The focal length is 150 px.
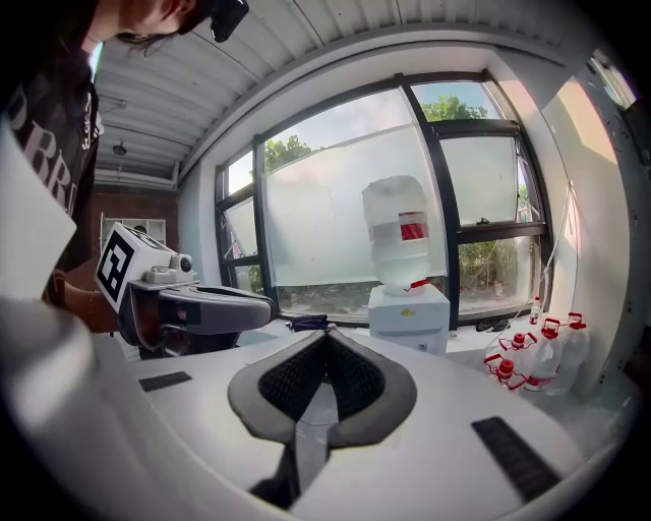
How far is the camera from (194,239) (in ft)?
6.032

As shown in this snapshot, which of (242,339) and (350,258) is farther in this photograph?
(242,339)

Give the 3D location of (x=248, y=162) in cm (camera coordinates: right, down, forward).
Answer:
(-102.7, -125.9, 171.9)

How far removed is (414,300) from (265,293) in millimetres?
1518

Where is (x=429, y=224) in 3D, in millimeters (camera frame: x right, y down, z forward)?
(761, -247, 1005)

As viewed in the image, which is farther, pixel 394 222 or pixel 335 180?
pixel 335 180

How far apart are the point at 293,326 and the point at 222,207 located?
1916 mm

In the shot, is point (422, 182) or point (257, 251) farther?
point (257, 251)

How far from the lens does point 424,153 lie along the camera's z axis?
926 millimetres

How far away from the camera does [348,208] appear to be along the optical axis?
4.107 feet

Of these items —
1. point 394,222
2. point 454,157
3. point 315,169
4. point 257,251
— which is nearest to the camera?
point 394,222

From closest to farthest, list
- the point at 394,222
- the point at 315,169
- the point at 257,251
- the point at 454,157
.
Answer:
1. the point at 394,222
2. the point at 454,157
3. the point at 315,169
4. the point at 257,251

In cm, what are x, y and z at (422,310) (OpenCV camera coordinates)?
(34.5, 19.1, 48.8)

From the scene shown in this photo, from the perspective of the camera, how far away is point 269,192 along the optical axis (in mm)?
1608

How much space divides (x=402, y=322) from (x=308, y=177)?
1.404 m

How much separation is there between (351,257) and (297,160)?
112.8 centimetres

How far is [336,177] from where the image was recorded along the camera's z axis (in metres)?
1.269

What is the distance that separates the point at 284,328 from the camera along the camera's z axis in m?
1.378

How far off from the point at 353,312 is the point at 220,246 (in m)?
2.013

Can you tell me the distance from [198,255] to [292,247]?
147.3cm

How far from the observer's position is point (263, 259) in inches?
63.59

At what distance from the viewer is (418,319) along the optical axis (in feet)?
1.622

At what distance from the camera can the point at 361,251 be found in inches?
49.01
